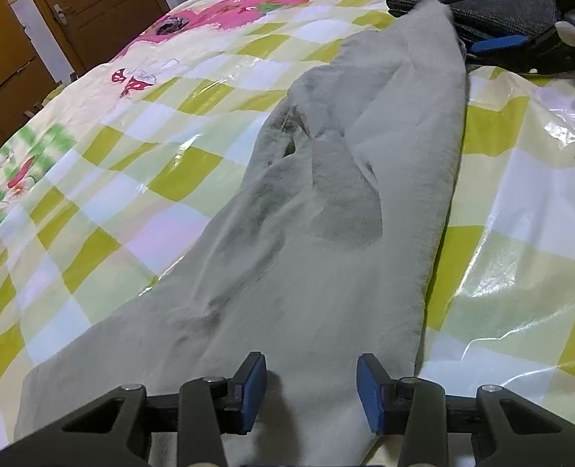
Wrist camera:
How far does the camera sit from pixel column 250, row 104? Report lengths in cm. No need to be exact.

Estimated at 36cm.

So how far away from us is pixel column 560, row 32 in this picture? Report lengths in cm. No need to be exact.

I'd say 20cm.

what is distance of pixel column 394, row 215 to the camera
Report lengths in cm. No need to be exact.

I'd estimate 18cm.

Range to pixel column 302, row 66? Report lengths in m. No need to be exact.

It's roughly 0.39m from the lens.

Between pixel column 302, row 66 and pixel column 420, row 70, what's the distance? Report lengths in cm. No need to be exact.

Around 17cm.

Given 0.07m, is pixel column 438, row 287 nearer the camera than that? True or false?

False

